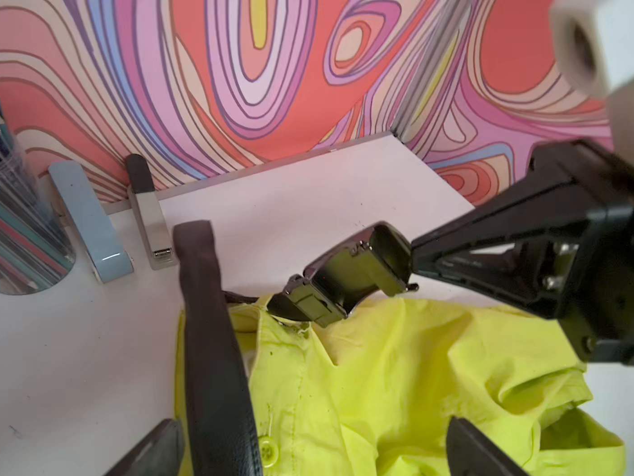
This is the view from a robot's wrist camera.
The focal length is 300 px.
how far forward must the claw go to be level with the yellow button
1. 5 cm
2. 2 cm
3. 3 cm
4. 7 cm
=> 1
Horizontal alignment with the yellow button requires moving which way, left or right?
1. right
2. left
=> 2
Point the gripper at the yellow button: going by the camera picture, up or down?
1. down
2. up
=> 1
